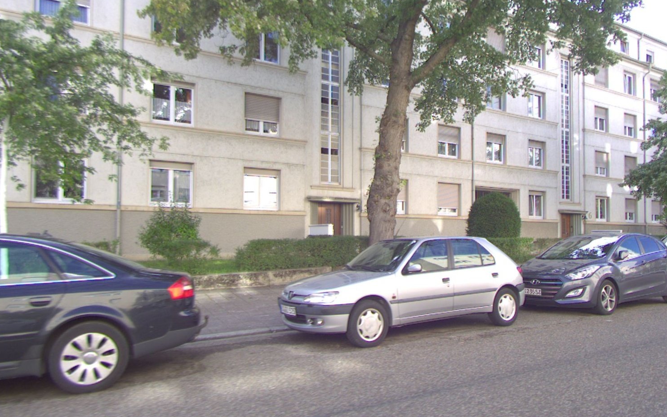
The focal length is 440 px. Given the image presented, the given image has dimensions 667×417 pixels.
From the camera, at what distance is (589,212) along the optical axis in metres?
29.4

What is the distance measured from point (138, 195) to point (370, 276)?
13426mm

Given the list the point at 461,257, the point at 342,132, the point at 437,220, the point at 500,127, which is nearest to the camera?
the point at 461,257

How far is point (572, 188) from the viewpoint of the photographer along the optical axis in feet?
95.2

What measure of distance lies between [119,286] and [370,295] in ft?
10.1

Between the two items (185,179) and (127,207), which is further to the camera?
(185,179)

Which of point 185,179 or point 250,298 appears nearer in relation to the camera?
point 250,298

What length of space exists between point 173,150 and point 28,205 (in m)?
4.95

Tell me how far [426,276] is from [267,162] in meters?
13.7

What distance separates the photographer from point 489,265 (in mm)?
6751

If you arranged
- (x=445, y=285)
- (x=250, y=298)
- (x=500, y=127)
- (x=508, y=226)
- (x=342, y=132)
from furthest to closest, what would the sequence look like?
1. (x=500, y=127)
2. (x=342, y=132)
3. (x=508, y=226)
4. (x=250, y=298)
5. (x=445, y=285)

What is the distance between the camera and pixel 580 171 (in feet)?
96.0

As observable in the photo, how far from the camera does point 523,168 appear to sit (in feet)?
86.8

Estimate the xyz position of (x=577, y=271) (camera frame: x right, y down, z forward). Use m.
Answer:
(4.34, 1.08, 7.66)

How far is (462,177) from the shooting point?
24091mm

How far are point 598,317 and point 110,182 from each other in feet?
51.1

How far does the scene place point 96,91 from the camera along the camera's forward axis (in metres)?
8.38

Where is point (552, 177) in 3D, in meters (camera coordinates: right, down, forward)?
(14.00, -1.90, 27.73)

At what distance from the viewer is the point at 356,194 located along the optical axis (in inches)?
829

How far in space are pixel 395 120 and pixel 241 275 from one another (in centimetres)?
559

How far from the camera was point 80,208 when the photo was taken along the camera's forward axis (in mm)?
15763

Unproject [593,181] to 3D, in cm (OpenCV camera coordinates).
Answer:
(1787, -182, 2976)

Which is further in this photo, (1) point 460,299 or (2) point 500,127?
(2) point 500,127
